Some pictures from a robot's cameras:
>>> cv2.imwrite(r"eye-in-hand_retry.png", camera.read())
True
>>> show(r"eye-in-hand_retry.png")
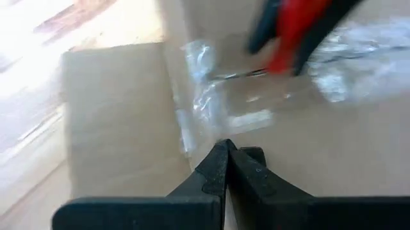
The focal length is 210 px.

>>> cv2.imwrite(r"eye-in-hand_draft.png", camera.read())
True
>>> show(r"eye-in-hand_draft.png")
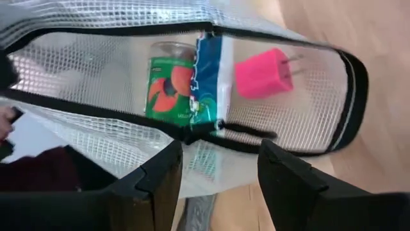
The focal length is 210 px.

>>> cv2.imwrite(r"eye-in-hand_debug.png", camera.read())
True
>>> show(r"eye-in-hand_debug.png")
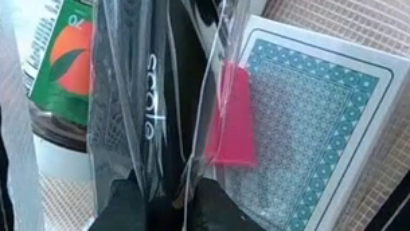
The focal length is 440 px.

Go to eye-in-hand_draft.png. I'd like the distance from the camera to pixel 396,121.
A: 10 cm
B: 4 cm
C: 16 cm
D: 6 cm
C
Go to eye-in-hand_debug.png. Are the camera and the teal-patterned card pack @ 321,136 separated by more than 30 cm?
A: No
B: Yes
A
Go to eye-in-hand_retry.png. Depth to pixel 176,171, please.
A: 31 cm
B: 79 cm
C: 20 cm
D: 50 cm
C
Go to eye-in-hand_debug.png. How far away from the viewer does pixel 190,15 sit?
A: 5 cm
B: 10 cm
B
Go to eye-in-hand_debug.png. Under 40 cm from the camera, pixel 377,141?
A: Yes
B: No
A
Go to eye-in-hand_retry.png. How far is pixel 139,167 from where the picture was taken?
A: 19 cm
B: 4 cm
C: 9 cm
A
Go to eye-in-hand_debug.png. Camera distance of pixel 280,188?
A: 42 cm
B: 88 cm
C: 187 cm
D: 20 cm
D
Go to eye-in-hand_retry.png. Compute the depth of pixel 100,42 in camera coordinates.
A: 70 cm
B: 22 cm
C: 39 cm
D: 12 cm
B
